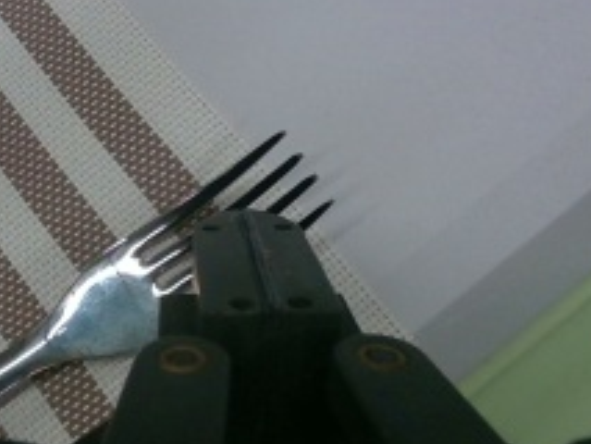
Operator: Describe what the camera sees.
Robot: A dark gripper reaches up from the bottom of the view, partly covering a shiny metal fork. The fork lies on a woven brown and off-white striped mat, with its tines reaching past the mat's edge. Beyond the mat is a plain pale grey surface, with a light green area in the lower right corner.
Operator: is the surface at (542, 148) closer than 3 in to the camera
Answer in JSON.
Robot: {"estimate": false}
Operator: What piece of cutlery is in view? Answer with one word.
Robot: Fork
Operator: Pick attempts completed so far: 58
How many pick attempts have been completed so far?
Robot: 58 pick attempts have been completed so far.
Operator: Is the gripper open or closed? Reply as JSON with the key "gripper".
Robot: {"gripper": "closed"}
